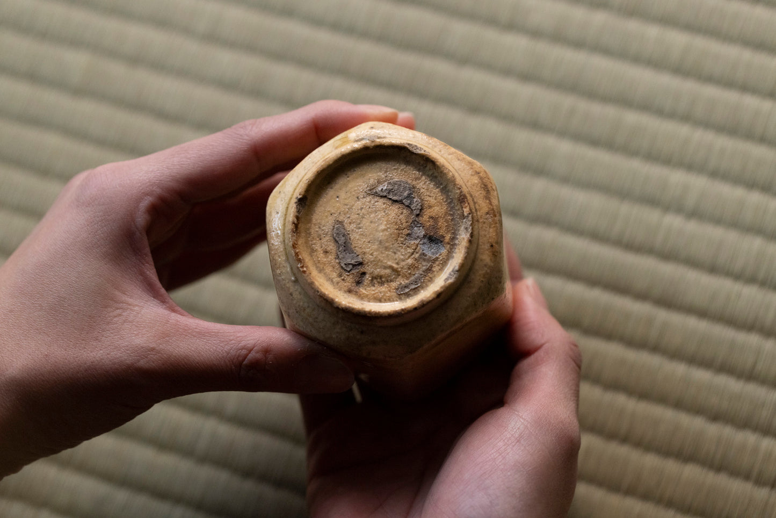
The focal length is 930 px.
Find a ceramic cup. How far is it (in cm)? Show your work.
Position in the image: (390, 256)
Edge pixels: (336, 137), (446, 376)
Size in pixels = sqrt((446 - 336)**2 + (376 - 137)**2) = 263 px
True size ~ 7.3 cm
Depth = focal length * true size / size in pixels = 930 * 7.3 / 263 = 25.8 cm
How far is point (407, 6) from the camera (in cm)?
38.2
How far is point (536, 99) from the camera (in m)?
0.37
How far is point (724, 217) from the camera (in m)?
0.36
